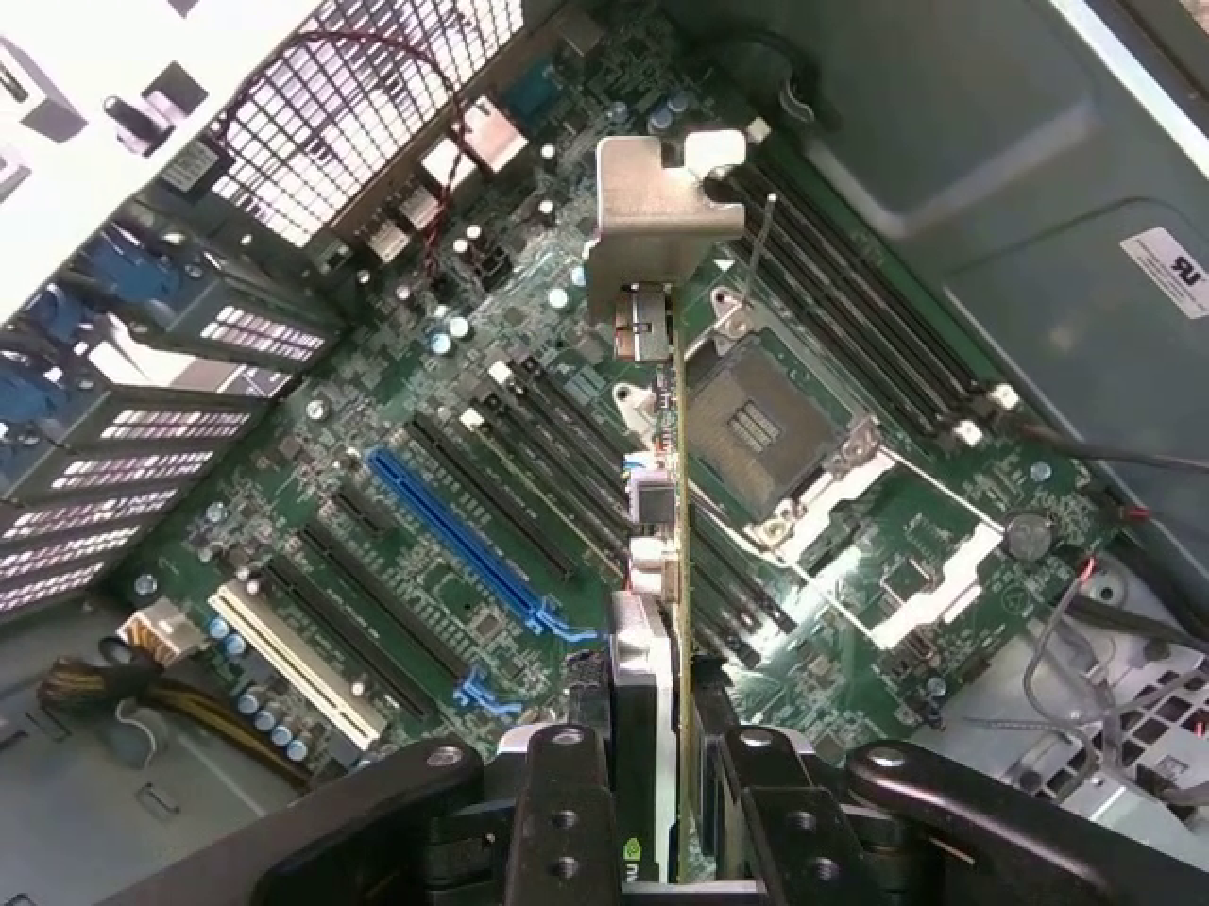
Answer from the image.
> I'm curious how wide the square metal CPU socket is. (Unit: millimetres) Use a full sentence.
The span of the square metal CPU socket from edge to edge is 58 mm.
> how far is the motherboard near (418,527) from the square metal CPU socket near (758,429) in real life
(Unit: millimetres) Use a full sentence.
The real-world distance between the square metal CPU socket near (758,429) and the motherboard near (418,527) is approximately 144 mm.
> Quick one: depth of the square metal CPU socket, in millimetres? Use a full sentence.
From the lens, the square metal CPU socket is about 303 mm away.
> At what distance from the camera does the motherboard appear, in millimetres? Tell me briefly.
The camera is separated from the motherboard by 302 mm.
